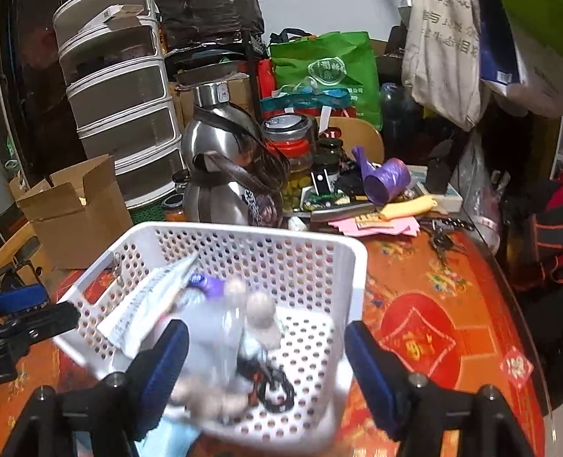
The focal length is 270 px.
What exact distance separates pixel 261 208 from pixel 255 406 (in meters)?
0.266

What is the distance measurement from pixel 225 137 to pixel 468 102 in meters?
0.614

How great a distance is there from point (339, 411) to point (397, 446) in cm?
14.9

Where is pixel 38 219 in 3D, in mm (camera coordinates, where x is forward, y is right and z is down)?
(398, -501, -32)

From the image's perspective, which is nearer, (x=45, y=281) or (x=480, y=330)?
(x=480, y=330)

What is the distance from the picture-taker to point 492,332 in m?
0.279

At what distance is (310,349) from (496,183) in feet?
2.393

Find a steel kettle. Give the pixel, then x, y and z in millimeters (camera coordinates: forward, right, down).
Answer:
(221, 169), at (353, -79, -79)

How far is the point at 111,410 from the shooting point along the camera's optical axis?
0.182 feet

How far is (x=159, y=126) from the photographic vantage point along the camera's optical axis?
1.713 feet

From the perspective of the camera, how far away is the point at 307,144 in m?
0.515

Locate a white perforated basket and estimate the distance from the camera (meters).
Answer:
[354, 285], 0.222 meters

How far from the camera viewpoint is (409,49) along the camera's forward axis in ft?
1.817

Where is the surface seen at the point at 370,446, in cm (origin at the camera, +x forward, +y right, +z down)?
(19.7, 9.4, 21.4)

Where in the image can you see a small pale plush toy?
(259, 316)

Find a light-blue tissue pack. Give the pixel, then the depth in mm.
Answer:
(170,449), 180 mm

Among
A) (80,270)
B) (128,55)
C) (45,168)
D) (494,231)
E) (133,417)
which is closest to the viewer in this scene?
(133,417)

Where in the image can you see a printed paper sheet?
[145,307]

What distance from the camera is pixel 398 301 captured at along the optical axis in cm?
35.4

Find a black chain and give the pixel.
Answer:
(274, 387)

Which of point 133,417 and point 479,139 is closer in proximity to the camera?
point 133,417

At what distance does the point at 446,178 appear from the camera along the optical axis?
1.722ft

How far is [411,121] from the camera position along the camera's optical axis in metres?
0.956
